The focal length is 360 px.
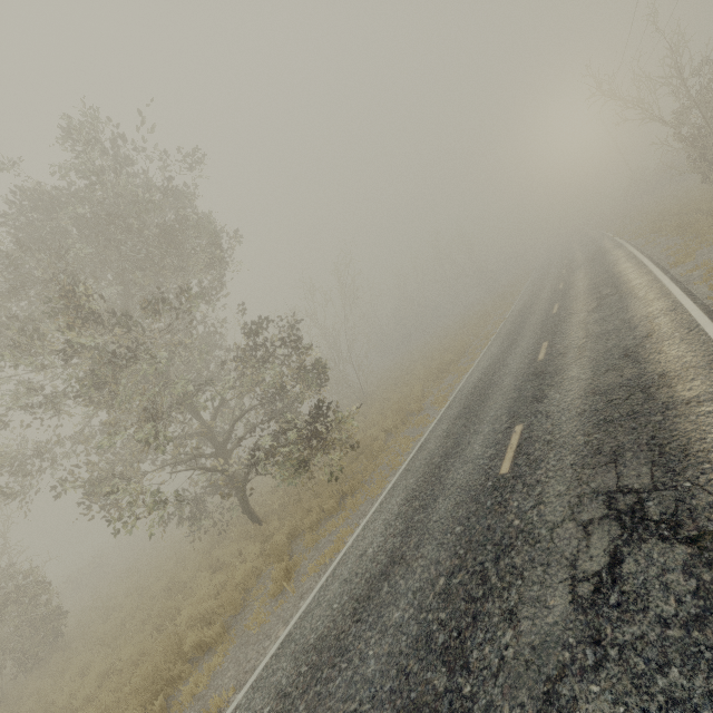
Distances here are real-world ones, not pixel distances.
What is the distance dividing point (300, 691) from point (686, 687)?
436 centimetres

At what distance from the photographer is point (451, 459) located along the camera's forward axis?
8445 millimetres

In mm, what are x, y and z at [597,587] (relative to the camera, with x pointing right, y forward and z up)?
(2458, 3633, -2356)

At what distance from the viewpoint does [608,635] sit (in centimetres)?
319

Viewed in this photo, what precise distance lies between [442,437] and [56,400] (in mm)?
10471

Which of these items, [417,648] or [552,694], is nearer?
[552,694]

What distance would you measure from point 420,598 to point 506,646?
1514 mm

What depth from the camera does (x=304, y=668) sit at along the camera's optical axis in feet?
16.8

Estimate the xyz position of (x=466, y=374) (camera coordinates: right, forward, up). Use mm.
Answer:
(4997, 16234, -837)

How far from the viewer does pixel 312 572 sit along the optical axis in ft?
26.2

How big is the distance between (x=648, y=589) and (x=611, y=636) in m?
0.59

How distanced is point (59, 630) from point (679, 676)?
20.1m

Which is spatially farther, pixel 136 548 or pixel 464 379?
pixel 136 548

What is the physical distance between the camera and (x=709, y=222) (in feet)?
47.3

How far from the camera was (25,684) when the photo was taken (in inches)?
480

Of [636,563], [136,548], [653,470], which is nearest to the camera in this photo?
[636,563]

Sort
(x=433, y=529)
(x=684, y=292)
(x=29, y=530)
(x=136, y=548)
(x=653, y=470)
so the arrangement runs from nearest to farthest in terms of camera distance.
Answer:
(x=653, y=470) → (x=433, y=529) → (x=684, y=292) → (x=136, y=548) → (x=29, y=530)

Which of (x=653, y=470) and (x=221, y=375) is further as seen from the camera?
(x=221, y=375)

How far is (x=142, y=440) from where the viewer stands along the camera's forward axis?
9.05m

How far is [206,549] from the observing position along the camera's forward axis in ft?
47.0
